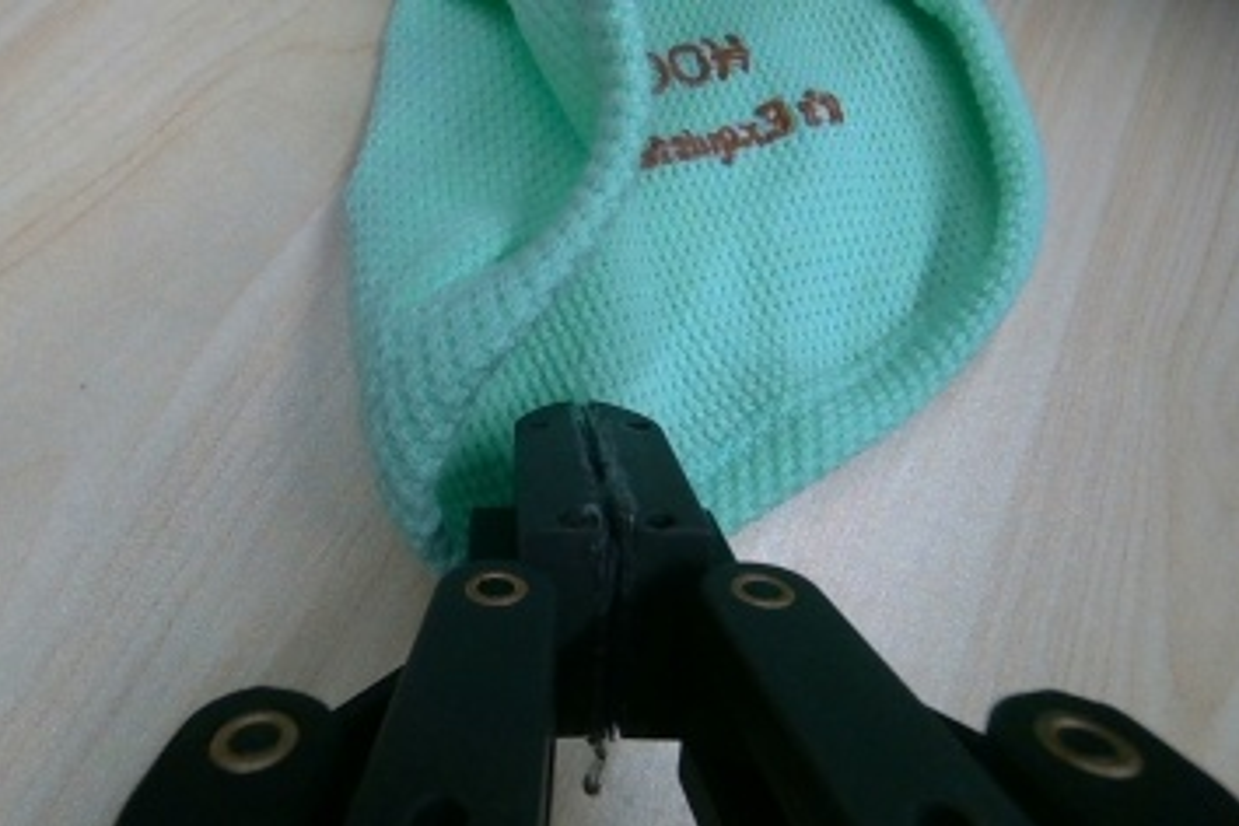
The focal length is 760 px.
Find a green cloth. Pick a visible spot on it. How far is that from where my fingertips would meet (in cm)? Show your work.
Where the fingertips would meet: at (583, 463), depth ~ 11.2 cm
Green cloth: at (698, 201), depth ~ 11.5 cm
Forward = object depth - fingertip depth = 11.5 - 11.2 = 0.3 cm
Right of the fingertips ~ 1.8 cm
Down from the fingertips ~ -4.0 cm
Total distance = sqrt(forward**2 + right**2 + down**2) = sqrt(0.3**2 + 1.8**2 + (-4.0)**2) = 4.4 cm
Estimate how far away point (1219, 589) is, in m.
0.124
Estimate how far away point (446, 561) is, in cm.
9.7
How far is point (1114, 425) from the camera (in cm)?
13.2
